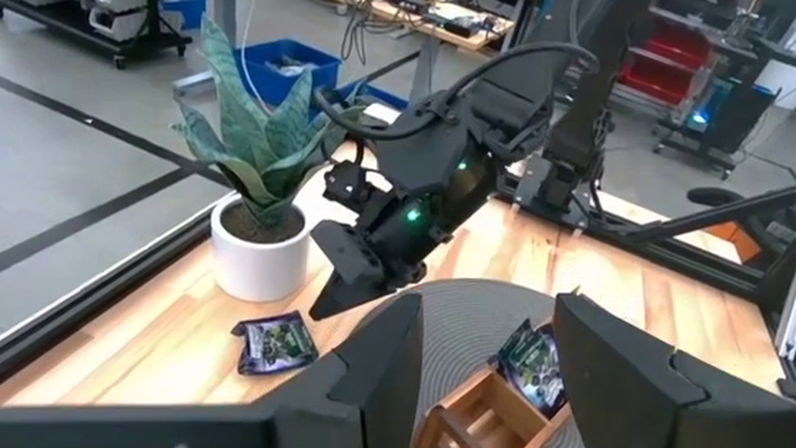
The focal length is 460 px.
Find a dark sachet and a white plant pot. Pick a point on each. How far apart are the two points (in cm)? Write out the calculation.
Dark sachet: pixel (278, 351), depth ≈ 42.9 cm
White plant pot: pixel (260, 268), depth ≈ 43.9 cm
Gap across the image ≈ 7.9 cm
Depth gap = 43.9 - 42.9 = 1.0 cm
Straight-line distance = sqrt(gap across the image^2 + depth gap^2) = sqrt(7.9^2 + 1.0^2) = 8.0 cm
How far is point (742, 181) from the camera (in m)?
3.56
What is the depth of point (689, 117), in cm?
379.6
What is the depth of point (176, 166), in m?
2.07
